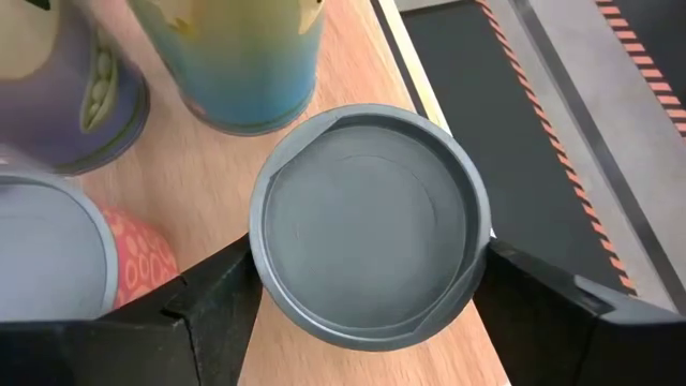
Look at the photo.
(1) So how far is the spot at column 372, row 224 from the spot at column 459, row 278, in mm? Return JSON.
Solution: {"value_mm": 28}
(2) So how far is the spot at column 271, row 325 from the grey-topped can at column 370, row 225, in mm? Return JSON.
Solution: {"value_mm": 75}
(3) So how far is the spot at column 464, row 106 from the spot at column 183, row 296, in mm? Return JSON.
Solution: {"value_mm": 1259}
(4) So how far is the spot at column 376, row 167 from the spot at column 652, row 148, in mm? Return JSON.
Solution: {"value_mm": 1659}
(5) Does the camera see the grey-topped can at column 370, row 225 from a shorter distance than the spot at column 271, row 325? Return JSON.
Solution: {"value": true}
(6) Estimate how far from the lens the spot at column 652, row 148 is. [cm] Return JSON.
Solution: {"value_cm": 129.1}
